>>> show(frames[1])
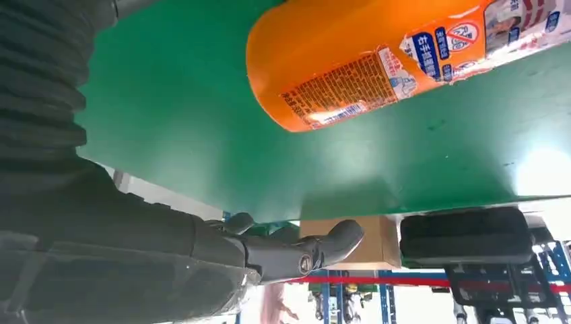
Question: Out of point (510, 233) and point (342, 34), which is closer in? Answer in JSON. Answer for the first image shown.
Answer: {"estimate": "point (342, 34)"}

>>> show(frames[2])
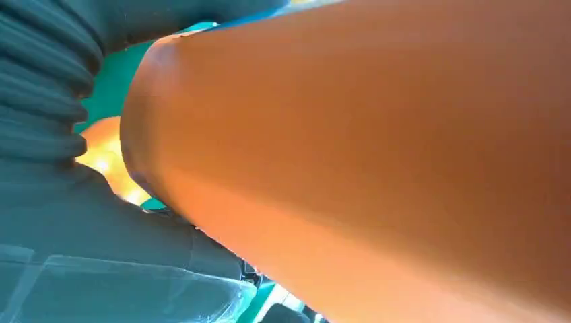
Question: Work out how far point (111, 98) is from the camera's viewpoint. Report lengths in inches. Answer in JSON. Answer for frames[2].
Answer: {"estimate_in": 10.2}

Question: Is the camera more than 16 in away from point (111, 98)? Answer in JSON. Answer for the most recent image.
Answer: {"estimate": false}

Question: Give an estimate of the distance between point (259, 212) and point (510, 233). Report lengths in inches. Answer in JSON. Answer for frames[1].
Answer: {"estimate_in": 21.4}

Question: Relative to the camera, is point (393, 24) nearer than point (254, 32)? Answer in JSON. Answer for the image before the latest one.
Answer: {"estimate": true}

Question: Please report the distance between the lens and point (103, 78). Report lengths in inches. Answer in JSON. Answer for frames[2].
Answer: {"estimate_in": 9.8}

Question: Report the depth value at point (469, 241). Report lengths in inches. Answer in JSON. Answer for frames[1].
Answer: {"estimate_in": 24.1}

